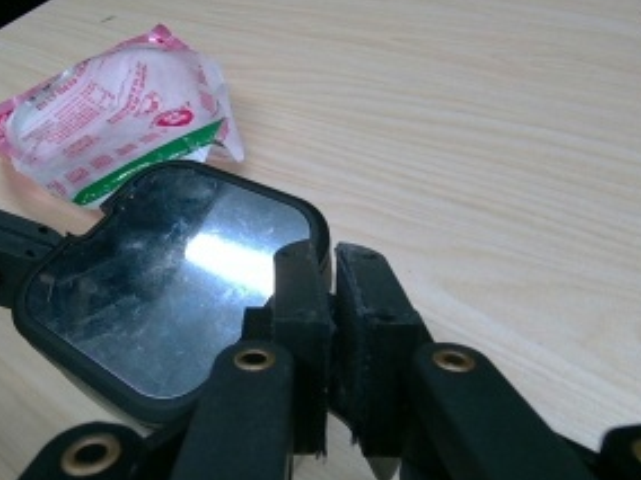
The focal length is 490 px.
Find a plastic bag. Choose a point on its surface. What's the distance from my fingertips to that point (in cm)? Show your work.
Where the fingertips would meet: pixel (322, 280), depth ≈ 11.2 cm
Plastic bag: pixel (129, 111), depth ≈ 28.5 cm
Forward = object depth - fingertip depth = 28.5 - 11.2 = 17.3 cm
Right of the fingertips ≈ -9.8 cm
Down from the fingertips ≈ -8.8 cm
Total distance = √(forward² + right² + down²) = √(17.3² + (-9.8)² + (-8.8)²) = 21.7 cm
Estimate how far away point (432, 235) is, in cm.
23.8
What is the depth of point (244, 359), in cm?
7.1
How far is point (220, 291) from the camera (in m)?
0.113
